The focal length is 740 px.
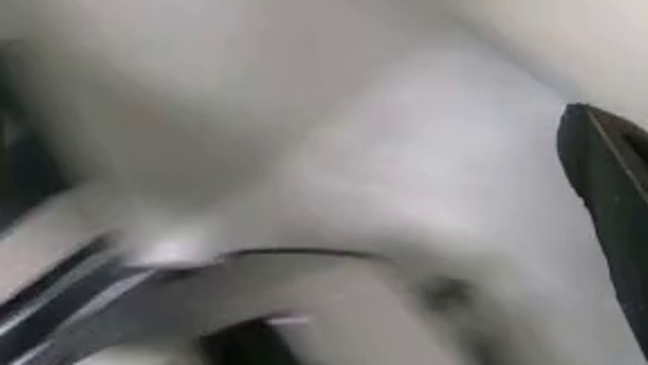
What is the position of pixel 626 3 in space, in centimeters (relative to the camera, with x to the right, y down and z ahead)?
(24.2, -14.6, 62.8)

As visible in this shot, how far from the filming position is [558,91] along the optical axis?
814 millimetres

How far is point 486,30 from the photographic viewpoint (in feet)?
2.783

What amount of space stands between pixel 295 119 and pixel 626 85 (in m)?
0.420

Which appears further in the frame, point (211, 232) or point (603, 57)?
point (211, 232)

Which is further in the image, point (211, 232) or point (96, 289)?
point (211, 232)

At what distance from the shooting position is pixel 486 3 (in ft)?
2.651

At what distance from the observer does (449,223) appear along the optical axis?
95.9 cm

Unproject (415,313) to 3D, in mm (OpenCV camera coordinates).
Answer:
(105, 154, 909)

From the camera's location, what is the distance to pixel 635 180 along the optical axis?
122 mm

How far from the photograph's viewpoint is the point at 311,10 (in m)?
0.867

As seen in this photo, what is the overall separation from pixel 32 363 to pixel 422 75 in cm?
64.8

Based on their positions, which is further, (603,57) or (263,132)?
(263,132)

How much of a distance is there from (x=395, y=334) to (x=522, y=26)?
1.232 ft

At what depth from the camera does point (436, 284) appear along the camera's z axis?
0.922m

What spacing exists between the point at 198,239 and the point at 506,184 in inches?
16.49

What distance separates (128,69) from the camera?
2.701 ft

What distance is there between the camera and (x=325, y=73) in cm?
95.3

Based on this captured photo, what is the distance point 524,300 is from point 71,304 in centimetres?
51.5

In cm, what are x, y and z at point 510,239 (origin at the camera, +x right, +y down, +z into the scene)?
(21.9, 6.6, 92.5)

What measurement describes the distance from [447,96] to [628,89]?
1.207 ft
